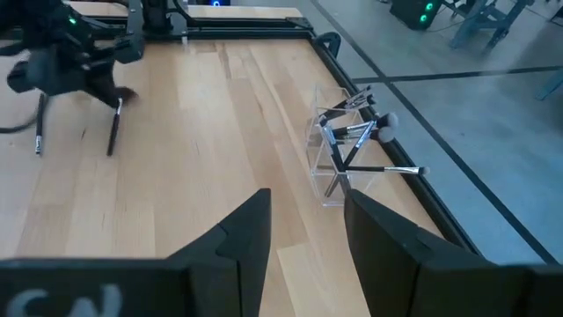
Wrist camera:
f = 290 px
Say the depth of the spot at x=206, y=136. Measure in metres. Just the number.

0.455

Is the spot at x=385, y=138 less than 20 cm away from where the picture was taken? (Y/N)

N

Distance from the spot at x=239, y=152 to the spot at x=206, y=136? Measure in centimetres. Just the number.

6.4

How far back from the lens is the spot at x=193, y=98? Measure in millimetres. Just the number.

513

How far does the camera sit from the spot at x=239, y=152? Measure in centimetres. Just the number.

44.1

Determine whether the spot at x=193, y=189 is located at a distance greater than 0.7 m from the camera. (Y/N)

N

